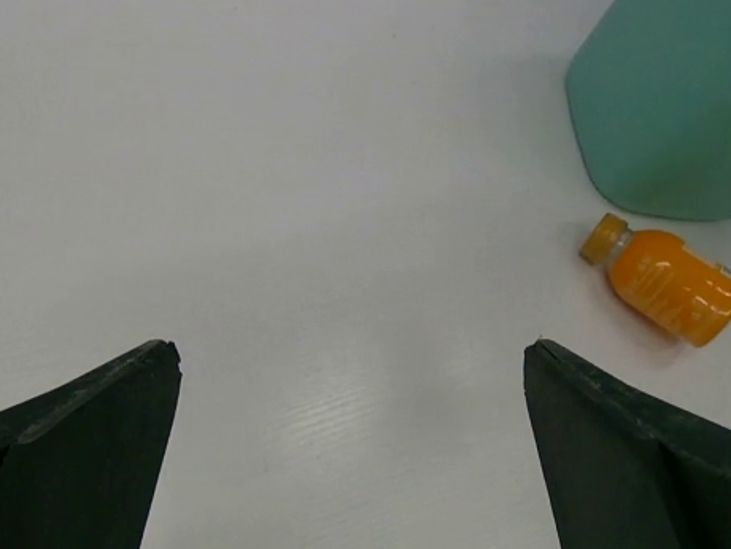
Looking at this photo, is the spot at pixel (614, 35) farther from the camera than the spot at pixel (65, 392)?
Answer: Yes.
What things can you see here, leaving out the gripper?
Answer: An orange bottle and a green object on a white surface
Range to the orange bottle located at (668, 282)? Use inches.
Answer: 17.8 inches, roughly.
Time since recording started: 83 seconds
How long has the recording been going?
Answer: 83 seconds
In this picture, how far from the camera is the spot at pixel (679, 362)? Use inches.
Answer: I'd estimate 19.5 inches.
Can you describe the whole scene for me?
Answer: Two dark gripper fingers reach in from the lower left and lower right over a mostly empty white surface. On the right, a small orange bottle lies on its side, close to a smooth green object that is partly cut off by the top right corner.
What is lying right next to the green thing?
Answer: A small orange bottle
